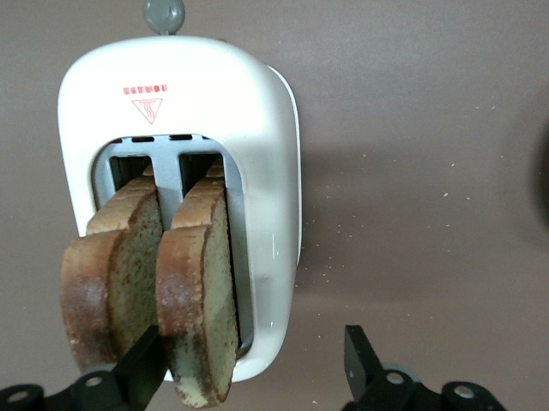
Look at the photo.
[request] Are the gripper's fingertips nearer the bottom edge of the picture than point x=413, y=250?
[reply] Yes.
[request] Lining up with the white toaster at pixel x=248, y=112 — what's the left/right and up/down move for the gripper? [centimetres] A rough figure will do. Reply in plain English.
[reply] The move is 0 cm left and 11 cm up.
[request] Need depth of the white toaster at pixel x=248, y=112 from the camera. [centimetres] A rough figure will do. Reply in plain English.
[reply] 17 cm.
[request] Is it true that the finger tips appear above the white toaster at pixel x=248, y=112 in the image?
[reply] No.
